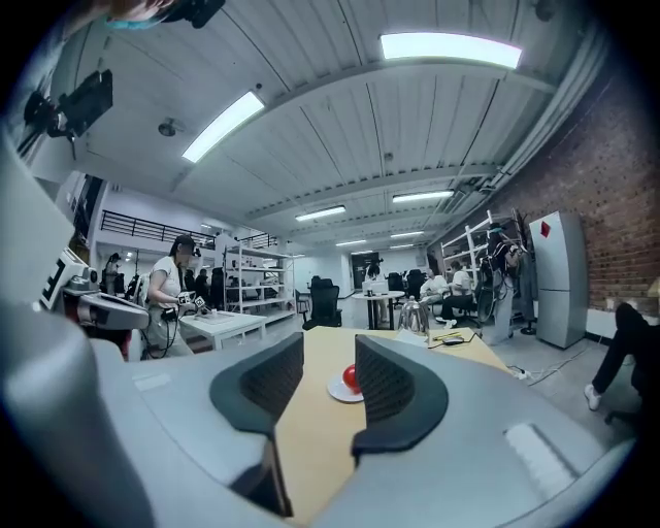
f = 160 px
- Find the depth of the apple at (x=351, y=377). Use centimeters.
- Maybe 37.4 centimeters.
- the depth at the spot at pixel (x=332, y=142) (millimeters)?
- Roughly 1800 millimeters from the viewpoint.
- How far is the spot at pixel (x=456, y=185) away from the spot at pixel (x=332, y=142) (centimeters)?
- It's about 271.0 centimeters.
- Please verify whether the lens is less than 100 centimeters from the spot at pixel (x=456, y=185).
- no
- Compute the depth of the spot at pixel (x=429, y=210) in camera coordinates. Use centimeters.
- 382.1 centimeters from the camera.
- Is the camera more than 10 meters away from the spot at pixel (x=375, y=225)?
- no
